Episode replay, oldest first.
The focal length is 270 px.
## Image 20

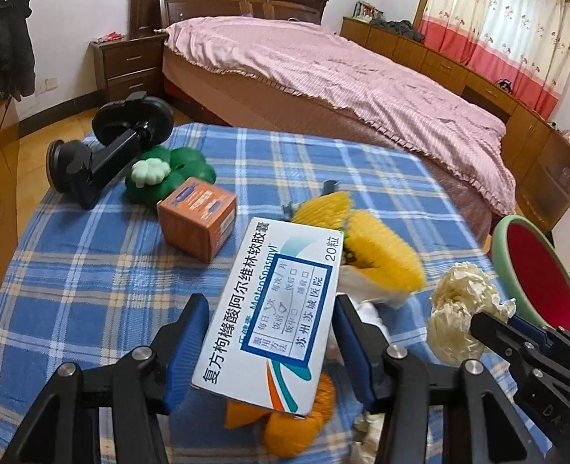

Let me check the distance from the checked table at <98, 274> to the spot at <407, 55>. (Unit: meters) ~3.37 meters
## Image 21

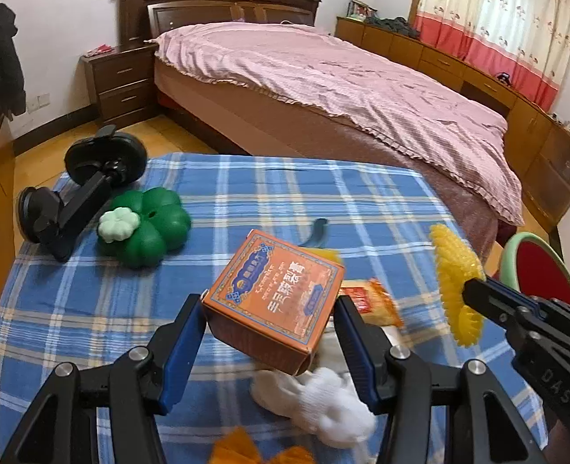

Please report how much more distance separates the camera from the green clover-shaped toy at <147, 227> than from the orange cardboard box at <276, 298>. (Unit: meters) ~0.12 meters
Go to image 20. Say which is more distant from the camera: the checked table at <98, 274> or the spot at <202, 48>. the spot at <202, 48>
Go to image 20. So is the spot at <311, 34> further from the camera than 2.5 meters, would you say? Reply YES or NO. NO
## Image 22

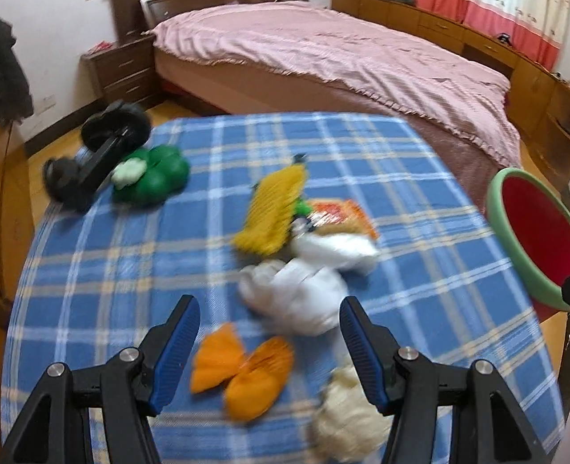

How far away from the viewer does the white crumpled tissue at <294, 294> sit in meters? ~0.17 meters
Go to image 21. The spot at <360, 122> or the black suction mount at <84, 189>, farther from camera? the spot at <360, 122>
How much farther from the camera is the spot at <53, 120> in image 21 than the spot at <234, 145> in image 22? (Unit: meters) 0.90 meters
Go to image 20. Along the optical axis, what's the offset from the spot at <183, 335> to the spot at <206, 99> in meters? ~1.16 meters
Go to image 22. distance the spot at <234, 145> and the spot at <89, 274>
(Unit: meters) ~0.24 meters
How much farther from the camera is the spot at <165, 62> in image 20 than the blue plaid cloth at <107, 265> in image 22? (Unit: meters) 1.12 meters
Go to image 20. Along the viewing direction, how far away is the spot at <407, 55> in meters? ~2.40 meters
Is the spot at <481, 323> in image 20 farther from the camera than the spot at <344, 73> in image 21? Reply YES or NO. NO
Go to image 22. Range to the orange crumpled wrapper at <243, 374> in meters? ~0.16 meters
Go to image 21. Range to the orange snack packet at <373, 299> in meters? ~0.22 meters
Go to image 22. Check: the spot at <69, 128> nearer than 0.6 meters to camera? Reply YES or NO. NO
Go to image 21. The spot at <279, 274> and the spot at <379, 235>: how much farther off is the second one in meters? ~0.19 meters
